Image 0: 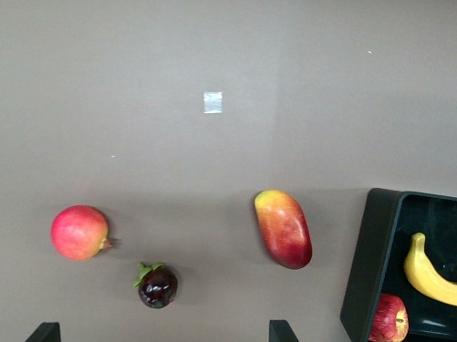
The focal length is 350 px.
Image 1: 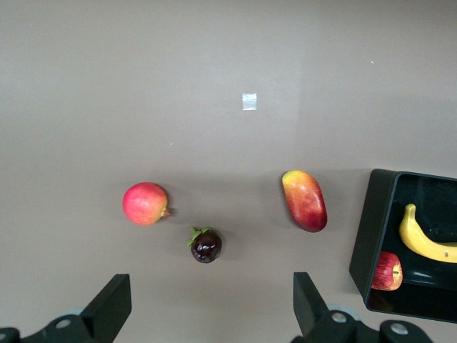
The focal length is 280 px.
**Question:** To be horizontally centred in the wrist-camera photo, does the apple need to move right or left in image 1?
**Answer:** left

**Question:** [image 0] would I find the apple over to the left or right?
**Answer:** right

